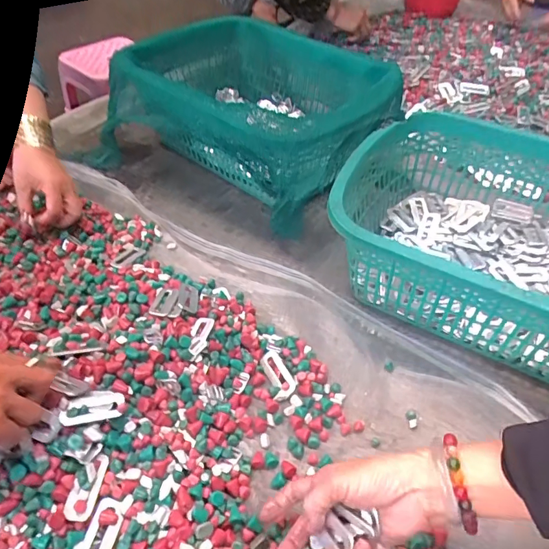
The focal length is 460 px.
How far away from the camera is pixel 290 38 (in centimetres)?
77.1

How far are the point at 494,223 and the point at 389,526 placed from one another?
52.4 cm

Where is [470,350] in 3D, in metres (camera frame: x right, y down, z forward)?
(0.256, 0.099, 0.595)

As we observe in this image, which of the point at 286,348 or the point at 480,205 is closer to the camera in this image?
the point at 286,348

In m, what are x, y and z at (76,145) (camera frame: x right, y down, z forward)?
(-0.365, -0.238, 0.840)

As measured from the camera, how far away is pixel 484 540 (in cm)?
42.7

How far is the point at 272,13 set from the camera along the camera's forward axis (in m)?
1.095

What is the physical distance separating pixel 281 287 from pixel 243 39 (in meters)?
0.489

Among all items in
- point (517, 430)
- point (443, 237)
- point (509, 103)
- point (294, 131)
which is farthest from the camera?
point (509, 103)

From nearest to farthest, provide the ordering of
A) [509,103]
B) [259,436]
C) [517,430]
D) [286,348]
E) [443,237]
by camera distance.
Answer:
[517,430] → [259,436] → [286,348] → [443,237] → [509,103]

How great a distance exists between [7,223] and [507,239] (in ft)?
2.453

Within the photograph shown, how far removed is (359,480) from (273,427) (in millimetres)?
168

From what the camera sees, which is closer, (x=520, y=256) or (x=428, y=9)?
(x=520, y=256)

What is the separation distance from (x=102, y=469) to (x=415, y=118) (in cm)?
64.0

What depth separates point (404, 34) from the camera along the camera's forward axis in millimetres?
1274

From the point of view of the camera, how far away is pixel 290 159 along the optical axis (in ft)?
2.156

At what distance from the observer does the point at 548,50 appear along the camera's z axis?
131.4 centimetres

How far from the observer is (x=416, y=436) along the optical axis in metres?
0.515

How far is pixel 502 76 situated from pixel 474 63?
0.247ft

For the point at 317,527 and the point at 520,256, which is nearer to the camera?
the point at 317,527

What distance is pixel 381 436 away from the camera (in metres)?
0.514

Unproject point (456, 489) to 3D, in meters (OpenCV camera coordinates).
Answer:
(0.136, 0.160, 0.340)

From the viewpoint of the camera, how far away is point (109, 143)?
2.546 feet
